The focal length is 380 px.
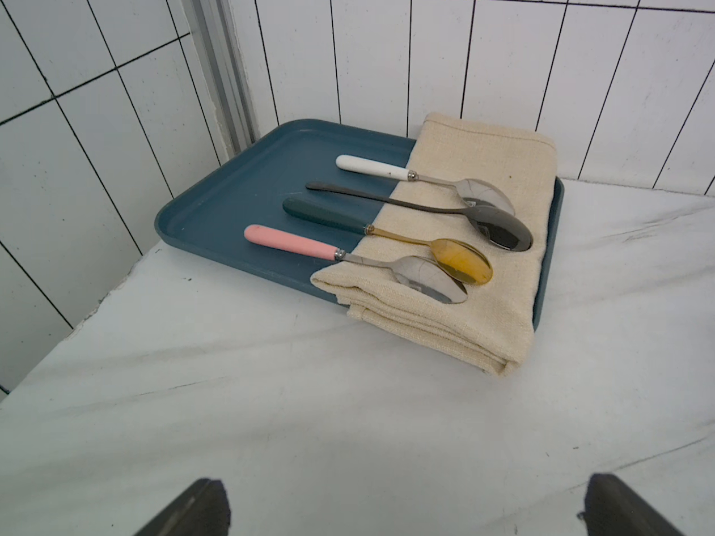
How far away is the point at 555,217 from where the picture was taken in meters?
0.30

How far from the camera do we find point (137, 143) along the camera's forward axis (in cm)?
36.6

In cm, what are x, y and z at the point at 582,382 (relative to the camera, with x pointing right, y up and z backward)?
(13.2, -6.3, -21.1)

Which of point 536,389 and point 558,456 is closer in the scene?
point 558,456

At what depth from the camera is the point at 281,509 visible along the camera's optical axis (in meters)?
0.18

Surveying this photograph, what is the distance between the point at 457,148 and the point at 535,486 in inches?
10.85

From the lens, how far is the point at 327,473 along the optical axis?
0.618ft

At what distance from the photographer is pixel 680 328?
23.2 centimetres

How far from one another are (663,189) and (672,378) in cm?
24.5

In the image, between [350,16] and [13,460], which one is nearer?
[13,460]

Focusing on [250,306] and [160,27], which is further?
[160,27]

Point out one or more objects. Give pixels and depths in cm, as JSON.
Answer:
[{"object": "folded beige cloth", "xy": [481, 310], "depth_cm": 23.2}, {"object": "dark blue rectangular tray", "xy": [233, 199], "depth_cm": 36.1}, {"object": "white marble-look table", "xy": [421, 404], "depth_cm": 21.0}]

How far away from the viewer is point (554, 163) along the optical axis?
1.080ft

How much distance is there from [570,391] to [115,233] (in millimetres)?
376

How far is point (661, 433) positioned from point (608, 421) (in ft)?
0.09

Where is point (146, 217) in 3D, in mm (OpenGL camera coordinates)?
(-197, 44, -382)

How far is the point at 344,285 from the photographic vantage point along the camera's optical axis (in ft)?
0.75

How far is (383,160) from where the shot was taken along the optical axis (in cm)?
39.4
